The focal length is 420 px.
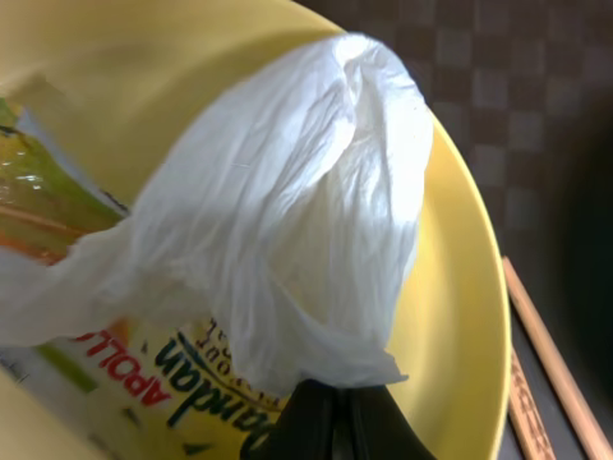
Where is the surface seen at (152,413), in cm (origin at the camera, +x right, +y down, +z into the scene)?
(-3.8, 4.6, 10.5)

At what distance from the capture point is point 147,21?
0.11 m

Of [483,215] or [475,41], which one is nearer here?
[483,215]

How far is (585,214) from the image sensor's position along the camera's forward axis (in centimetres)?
12.5

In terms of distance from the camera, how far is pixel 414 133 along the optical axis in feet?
0.29

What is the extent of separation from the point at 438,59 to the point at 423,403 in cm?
10.4

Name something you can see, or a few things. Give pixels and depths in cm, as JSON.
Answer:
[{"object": "green-yellow-orange food wrapper", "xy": [12, 192], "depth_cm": 10.2}, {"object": "crumpled white paper wad", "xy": [294, 217], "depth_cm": 8.2}]

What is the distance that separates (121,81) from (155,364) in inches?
3.00

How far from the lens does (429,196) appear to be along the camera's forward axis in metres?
0.11

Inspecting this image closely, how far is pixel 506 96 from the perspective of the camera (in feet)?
0.42

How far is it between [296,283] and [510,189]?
82mm

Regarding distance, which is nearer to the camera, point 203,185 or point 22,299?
point 203,185

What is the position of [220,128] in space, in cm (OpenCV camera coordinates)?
(-1.7, -2.0, 8.4)

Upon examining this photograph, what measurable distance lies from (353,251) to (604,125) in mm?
106

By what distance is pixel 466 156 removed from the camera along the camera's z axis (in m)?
0.13

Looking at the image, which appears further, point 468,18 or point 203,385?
point 468,18

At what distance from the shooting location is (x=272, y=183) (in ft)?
0.27

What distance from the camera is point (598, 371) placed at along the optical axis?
0.12 meters
